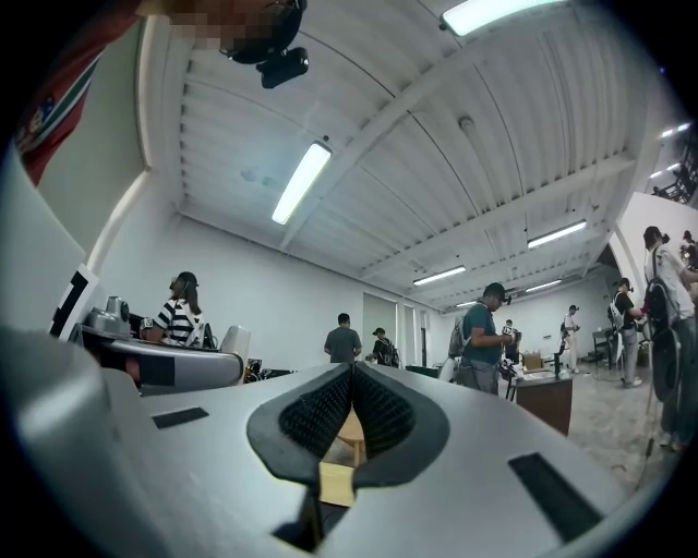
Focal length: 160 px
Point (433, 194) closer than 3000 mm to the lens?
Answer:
Yes.
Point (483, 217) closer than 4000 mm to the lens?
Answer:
Yes.
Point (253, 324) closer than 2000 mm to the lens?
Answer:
No.
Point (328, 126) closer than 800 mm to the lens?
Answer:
No.
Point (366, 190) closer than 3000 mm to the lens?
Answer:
Yes.
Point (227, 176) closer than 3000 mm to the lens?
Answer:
Yes.
